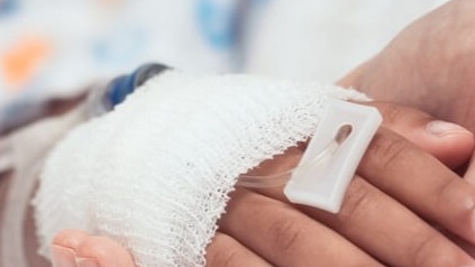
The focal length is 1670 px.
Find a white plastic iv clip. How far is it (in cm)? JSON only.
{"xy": [334, 154], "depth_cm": 42.0}
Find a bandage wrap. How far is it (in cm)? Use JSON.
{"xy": [172, 164], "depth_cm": 43.2}
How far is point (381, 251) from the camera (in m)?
0.406
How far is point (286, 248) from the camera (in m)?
0.416
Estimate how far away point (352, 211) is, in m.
0.414
